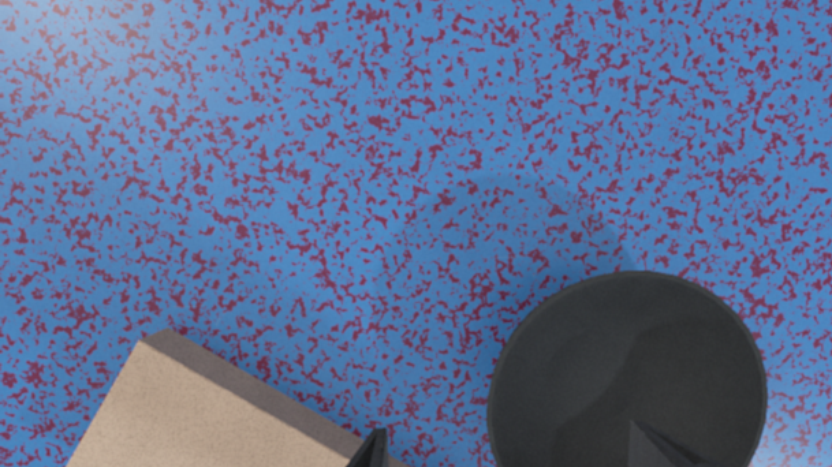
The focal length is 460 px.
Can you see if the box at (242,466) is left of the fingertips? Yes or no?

Yes

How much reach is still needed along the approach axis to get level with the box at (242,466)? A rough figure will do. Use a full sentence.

Depth-wise, along the approach, the box at (242,466) lies in front of the fingers by 13 cm.

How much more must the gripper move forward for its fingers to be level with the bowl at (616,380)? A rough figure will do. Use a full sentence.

Moving straight along its axis, the tool tip reaches the level of the bowl at (616,380) after 16 cm.

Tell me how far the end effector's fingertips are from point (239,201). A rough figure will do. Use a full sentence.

The distance separating point (239,201) from the fingertips is 23 cm.

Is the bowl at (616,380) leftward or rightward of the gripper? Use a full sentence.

The lateral correction needed for the bowl at (616,380) is to the right.

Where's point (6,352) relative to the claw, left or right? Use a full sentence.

For alignment with point (6,352), the direction of travel is left.

